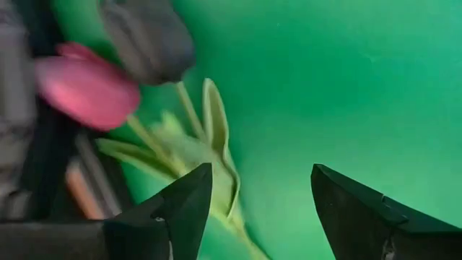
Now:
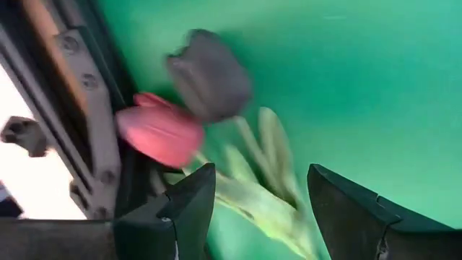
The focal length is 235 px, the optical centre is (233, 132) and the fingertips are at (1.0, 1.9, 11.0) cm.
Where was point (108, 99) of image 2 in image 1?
[26, 42]
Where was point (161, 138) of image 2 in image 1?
[89, 96]
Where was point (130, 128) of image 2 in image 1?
[52, 80]
